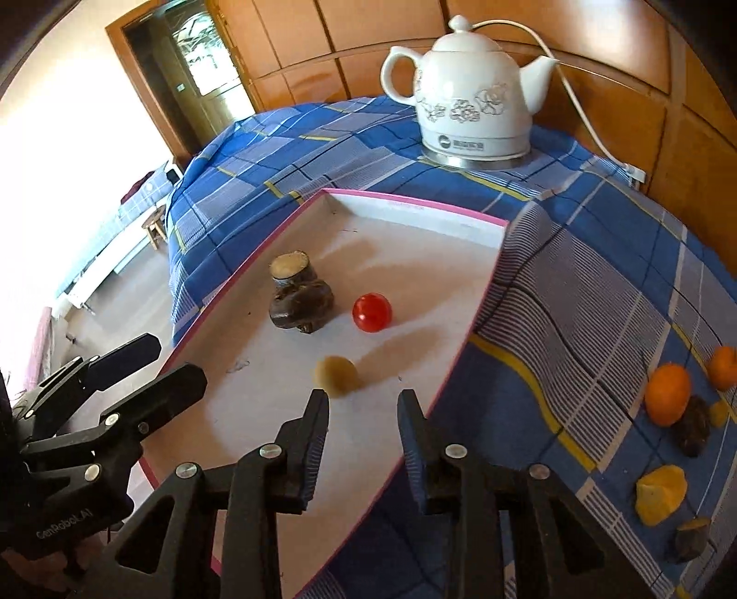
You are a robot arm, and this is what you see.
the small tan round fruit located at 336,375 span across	2.7 centimeters
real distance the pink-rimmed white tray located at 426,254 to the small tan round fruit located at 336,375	12.3 centimeters
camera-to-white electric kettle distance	21.4 centimeters
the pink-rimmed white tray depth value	22.1 centimeters
